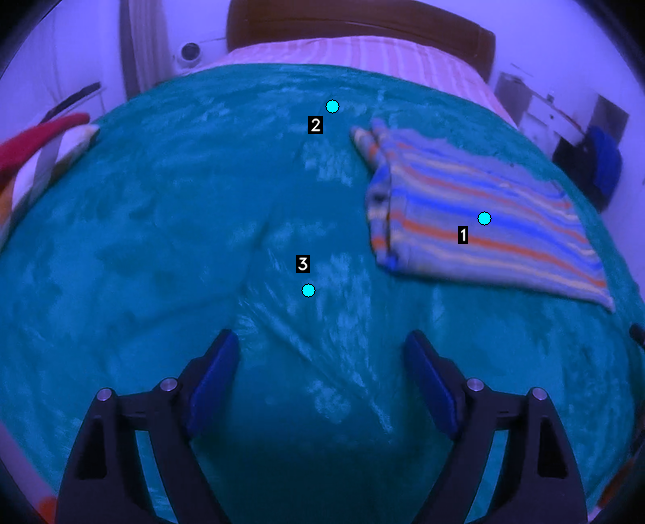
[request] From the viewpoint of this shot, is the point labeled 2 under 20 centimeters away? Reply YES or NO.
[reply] NO
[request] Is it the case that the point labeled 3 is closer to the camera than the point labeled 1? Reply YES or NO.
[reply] YES
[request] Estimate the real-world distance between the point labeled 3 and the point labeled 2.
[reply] 34.8 centimeters
